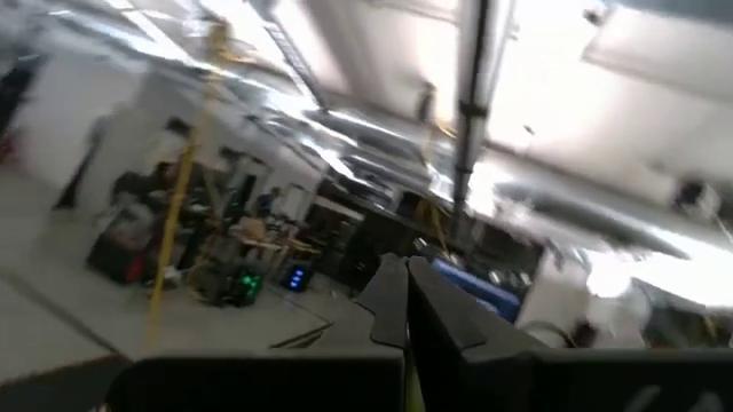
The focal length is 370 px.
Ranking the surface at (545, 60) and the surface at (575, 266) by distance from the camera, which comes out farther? The farther one is the surface at (575, 266).
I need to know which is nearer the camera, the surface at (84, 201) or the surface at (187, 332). The nearer one is the surface at (187, 332).
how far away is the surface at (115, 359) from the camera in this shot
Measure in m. Close to 2.51 m.
